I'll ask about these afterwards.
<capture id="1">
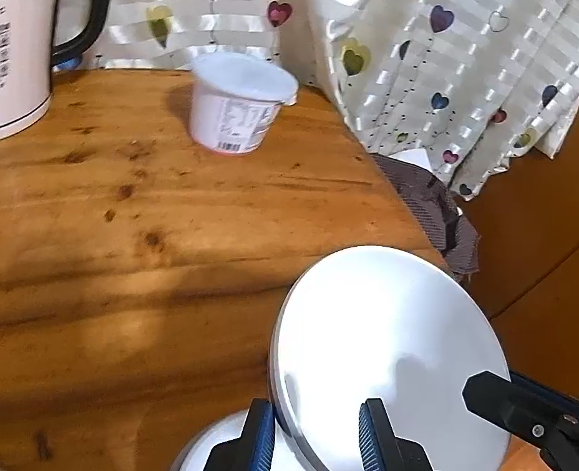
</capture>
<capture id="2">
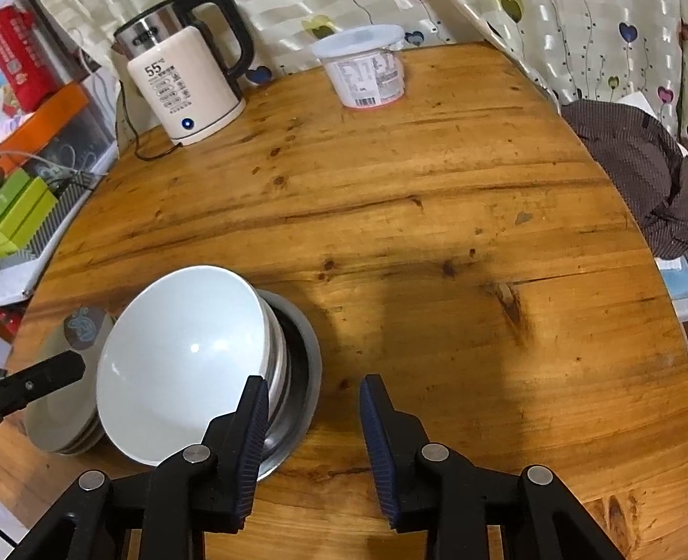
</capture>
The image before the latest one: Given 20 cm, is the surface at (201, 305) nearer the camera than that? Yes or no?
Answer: No
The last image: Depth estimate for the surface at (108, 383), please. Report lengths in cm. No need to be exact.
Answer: 16 cm
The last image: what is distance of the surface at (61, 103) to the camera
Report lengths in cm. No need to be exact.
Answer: 53 cm
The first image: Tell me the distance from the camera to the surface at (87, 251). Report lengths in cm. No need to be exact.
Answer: 28 cm
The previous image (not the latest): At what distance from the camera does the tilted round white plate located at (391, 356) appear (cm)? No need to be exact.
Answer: 16 cm
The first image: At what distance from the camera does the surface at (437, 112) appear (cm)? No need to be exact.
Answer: 89 cm
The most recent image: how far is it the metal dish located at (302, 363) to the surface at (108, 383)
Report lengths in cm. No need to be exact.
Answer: 11 cm
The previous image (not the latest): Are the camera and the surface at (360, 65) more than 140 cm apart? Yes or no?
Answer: No
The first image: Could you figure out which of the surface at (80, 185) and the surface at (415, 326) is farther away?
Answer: The surface at (80, 185)
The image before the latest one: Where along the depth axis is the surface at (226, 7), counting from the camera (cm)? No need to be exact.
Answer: 54 cm
